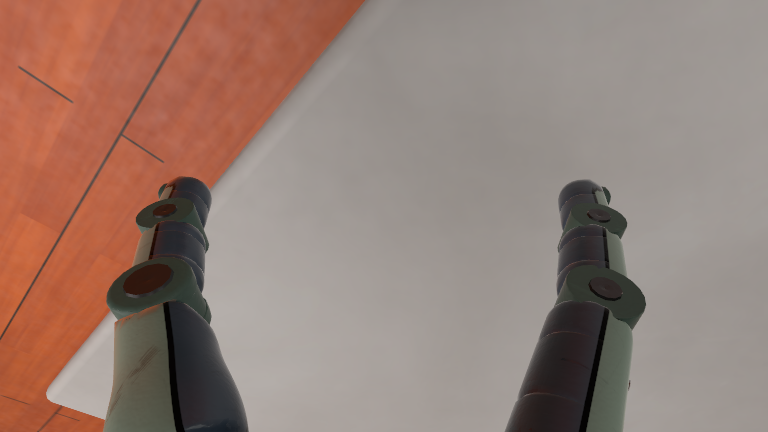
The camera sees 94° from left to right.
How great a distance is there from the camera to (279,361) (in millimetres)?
332

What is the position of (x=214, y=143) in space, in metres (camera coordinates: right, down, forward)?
(-0.494, -0.211, 1.047)

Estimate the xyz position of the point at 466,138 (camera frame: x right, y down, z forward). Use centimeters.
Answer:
(4.7, -4.4, 20.3)

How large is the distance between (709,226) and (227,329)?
0.37 metres

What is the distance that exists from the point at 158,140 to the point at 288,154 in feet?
3.42

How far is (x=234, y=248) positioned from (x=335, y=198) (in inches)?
3.36

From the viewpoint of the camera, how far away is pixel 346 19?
33.81 inches

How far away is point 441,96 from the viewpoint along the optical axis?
19.0 cm

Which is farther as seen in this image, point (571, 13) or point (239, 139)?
point (239, 139)

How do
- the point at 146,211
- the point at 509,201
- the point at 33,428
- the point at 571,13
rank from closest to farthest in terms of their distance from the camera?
the point at 146,211 < the point at 571,13 < the point at 509,201 < the point at 33,428

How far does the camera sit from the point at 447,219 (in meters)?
0.24

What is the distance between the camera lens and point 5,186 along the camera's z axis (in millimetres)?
1137

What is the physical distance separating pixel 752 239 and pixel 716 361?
15.3 centimetres

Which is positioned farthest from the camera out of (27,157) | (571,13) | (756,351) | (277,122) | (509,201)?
(27,157)

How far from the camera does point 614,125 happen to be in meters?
0.20

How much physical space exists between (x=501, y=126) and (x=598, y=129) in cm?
5.4

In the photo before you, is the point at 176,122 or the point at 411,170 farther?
the point at 176,122

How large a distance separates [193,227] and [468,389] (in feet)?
1.16

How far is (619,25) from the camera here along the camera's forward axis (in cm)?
17.0

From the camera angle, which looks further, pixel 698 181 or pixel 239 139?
pixel 239 139

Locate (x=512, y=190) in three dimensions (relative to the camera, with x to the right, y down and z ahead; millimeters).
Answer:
(80, -16, 223)

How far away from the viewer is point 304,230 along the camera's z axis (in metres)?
0.24

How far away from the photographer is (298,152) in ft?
0.69
